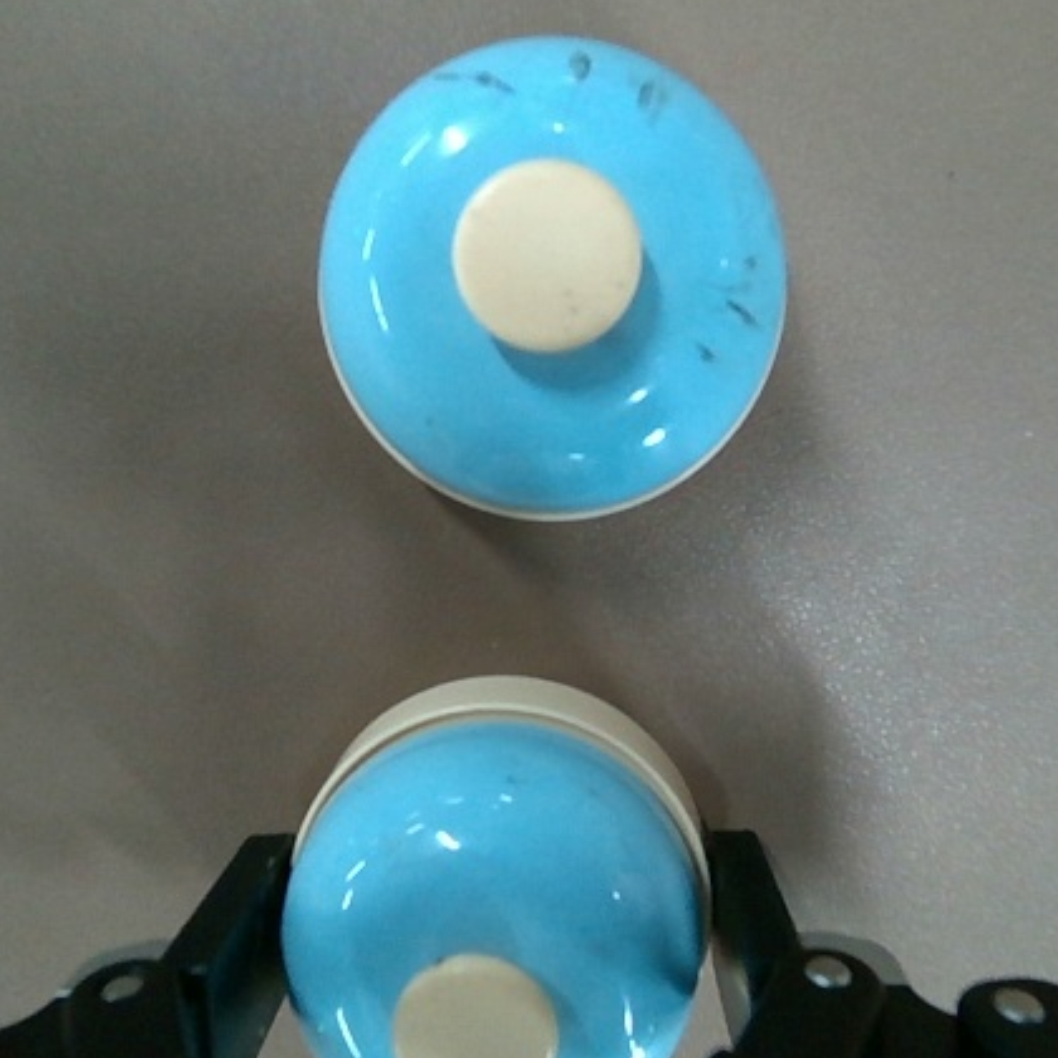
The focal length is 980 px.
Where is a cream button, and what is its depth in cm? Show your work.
Position in the image: (477, 1036)
Edge pixels: (394, 1035), (557, 1035)
Size in pixels = 557 - 394 = 163 px
Physical size ≈ 1.9 cm
Depth = focal length · physical size / size in pixels = 980 · 1.9 / 163 = 11.4 cm
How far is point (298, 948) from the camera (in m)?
0.13
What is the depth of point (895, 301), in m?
0.14
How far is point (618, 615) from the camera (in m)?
0.15
